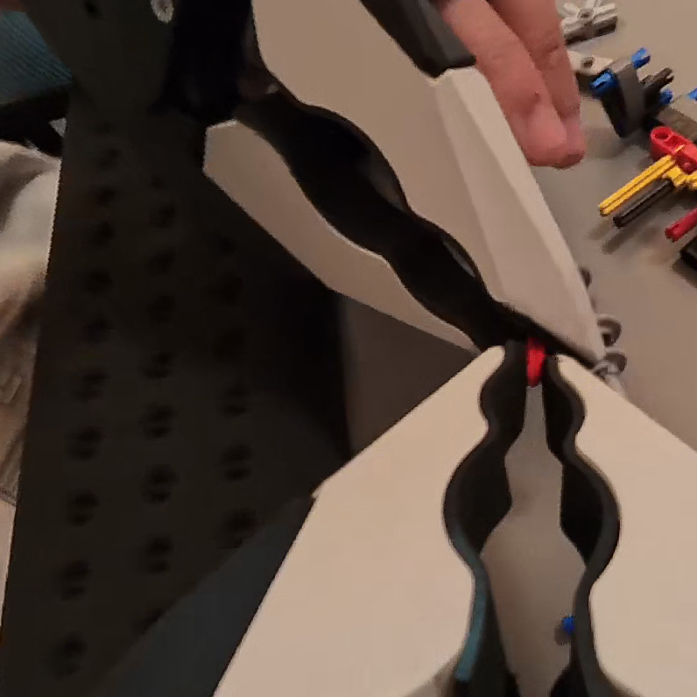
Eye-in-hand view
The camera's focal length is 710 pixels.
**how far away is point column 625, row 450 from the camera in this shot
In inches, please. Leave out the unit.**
3.8

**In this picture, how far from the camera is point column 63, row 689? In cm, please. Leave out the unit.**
19.6

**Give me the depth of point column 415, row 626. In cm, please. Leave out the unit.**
7.5

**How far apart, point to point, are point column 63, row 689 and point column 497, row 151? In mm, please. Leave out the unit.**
170

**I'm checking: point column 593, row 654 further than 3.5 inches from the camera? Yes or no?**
No.

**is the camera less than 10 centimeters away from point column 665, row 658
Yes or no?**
Yes.

